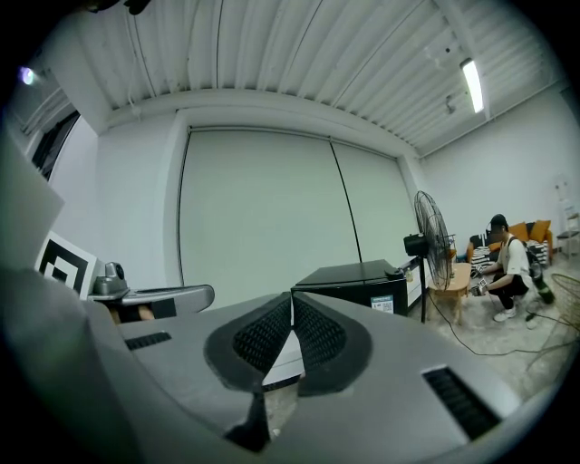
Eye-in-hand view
estimated depth of the point at (252,292) = 3.5 ft
depth of the fridge at (362,282) = 1.3 ft
camera-to-point at (278,280) distance = 3.8 ft
camera depth of the point at (407,274) = 5.6 ft
range to the point at (256,182) = 4.2 ft
